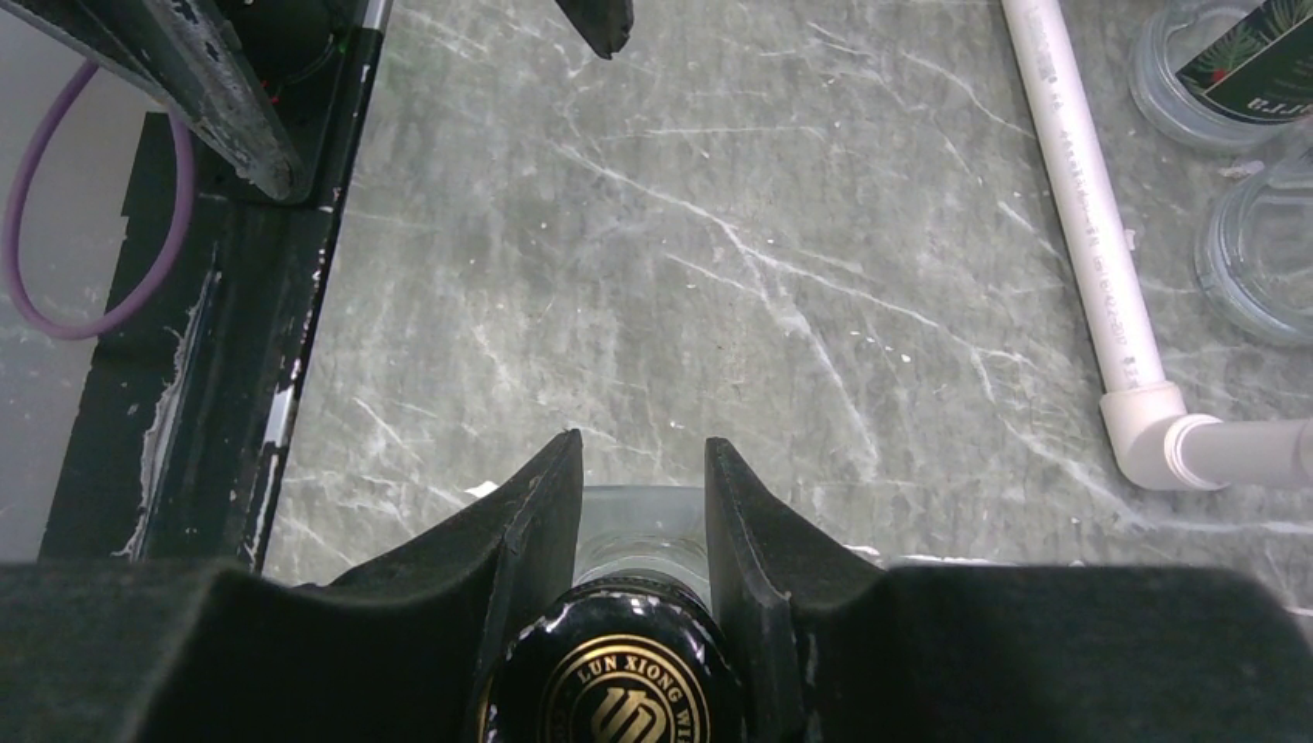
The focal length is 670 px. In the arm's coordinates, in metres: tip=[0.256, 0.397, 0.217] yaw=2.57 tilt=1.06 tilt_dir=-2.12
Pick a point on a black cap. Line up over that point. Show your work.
Black cap: pixel (613, 674)
Where the gripper would land: (677, 478)
Offset right in the image ≈ 0.002 m
Offset up in the image ≈ -0.029 m
Image right, in the arm's axes = (cos(yaw), sin(yaw)) = (cos(2.57), sin(2.57)) = (-0.841, 0.541)
Image up, in the arm's axes = (-sin(yaw), cos(yaw)) = (-0.541, -0.841)
Move = offset right × image right + offset up × image up = 0.002 × (-0.841, 0.541) + (-0.029) × (-0.541, -0.841) = (0.014, 0.025) m
Goal = tip + move = (0.256, 0.397) + (0.014, 0.025) = (0.270, 0.422) m
Length of the move = √(0.014² + 0.025²) = 0.029 m
Already lined up (within 0.02 m)? 0.029 ≥ 0.02, so no
